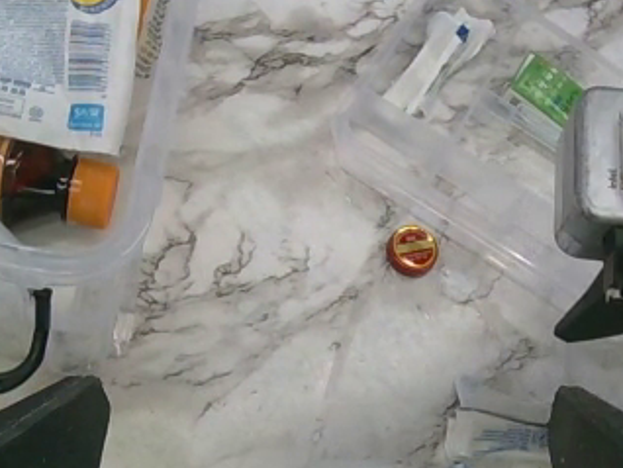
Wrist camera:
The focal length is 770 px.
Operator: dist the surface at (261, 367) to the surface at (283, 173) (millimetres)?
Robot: 103
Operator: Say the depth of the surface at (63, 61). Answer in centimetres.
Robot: 32.0
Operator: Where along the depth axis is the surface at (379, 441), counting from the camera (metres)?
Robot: 0.344
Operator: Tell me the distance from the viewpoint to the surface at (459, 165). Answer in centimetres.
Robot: 42.3
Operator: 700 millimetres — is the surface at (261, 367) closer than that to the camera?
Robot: yep
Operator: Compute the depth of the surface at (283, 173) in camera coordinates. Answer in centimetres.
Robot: 39.4
